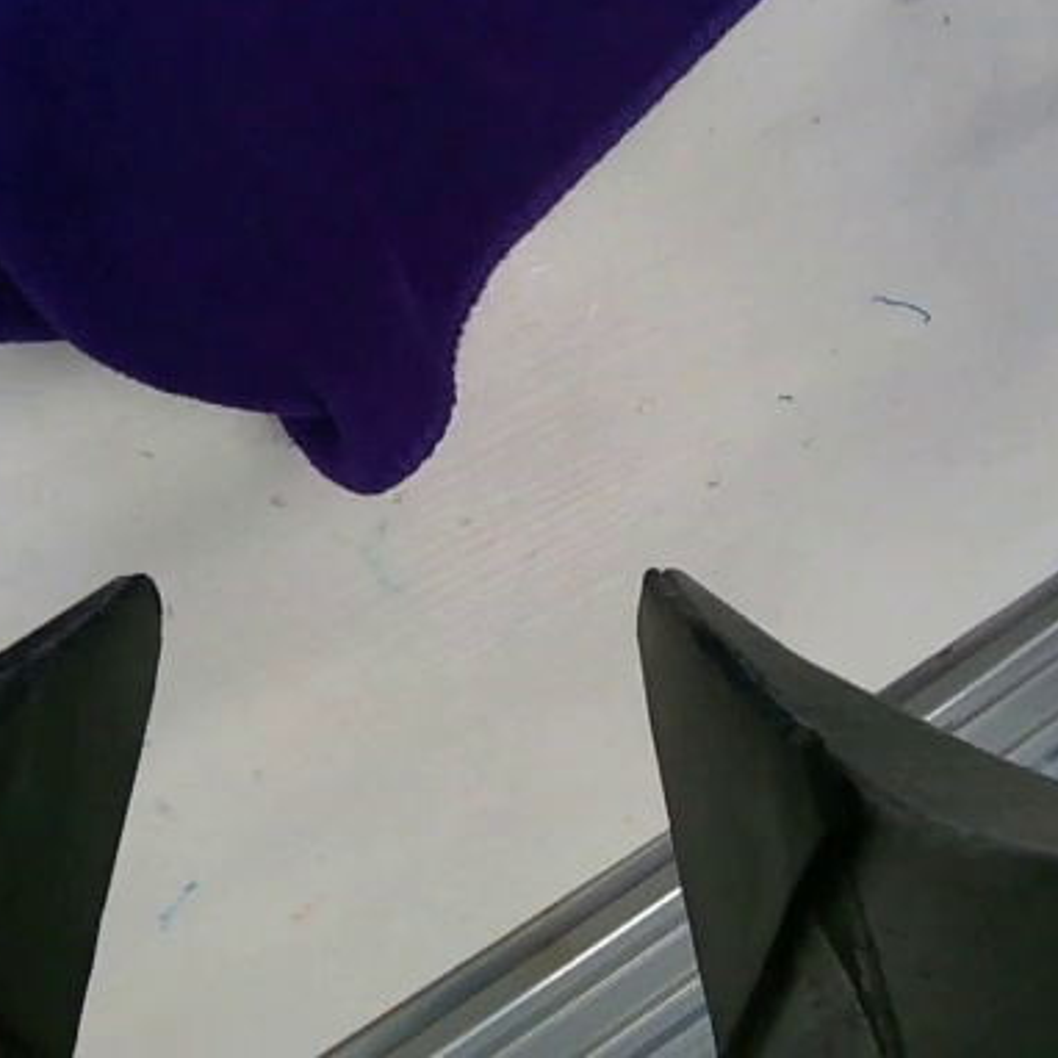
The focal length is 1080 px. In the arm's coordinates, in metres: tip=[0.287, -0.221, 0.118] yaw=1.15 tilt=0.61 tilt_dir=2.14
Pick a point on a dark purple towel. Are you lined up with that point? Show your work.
Dark purple towel: at (181, 54)
Spot straight below the gripper: (273, 395)
Offset right in the image: about -0.011 m
Offset up in the image: about 0.065 m
Image right, in the arm's axes = (cos(yaw), sin(yaw)) = (cos(1.15), sin(1.15)) = (0.408, 0.913)
Image up, in the arm's axes = (-sin(yaw), cos(yaw)) = (-0.913, 0.408)
Move = offset right * image right + offset up * image up = -0.011 * (0.408, 0.913) + 0.065 * (-0.913, 0.408) = (-0.064, 0.016) m
Goal = tip + move = (0.287, -0.221) + (-0.064, 0.016) = (0.223, -0.205) m
Length of the move = sqrt((-0.064)^2 + 0.016^2) = 0.066 m
Lined up (within 0.02 m)? 0.066 >= 0.02, so no
